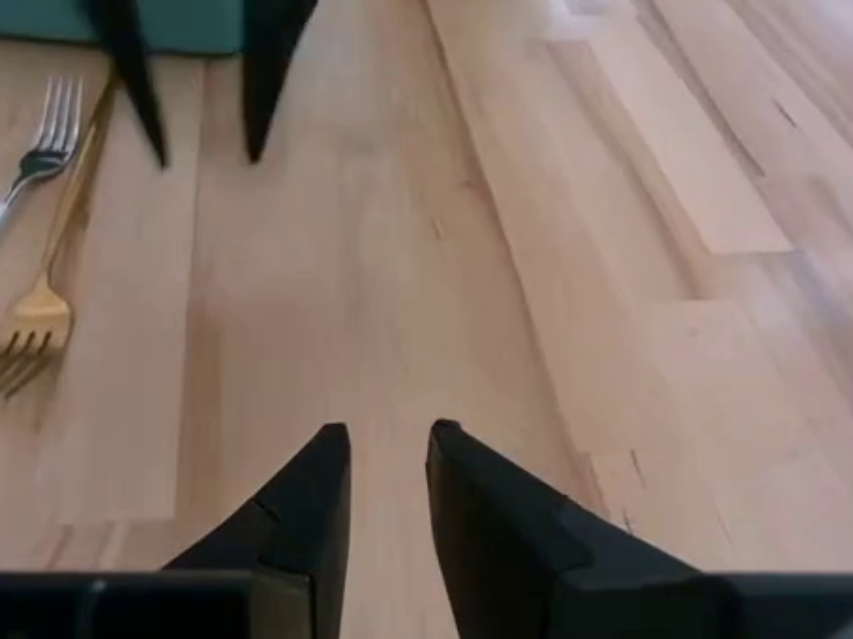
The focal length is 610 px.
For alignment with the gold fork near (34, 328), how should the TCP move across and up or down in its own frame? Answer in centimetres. left by 12.7, down by 2.1
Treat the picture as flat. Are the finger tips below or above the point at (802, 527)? above
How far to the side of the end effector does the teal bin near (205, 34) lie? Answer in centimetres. left by 8.1
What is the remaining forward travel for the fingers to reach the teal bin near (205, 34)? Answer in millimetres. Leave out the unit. 262
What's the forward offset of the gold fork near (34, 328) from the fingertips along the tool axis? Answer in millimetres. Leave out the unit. 123
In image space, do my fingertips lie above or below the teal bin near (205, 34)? below
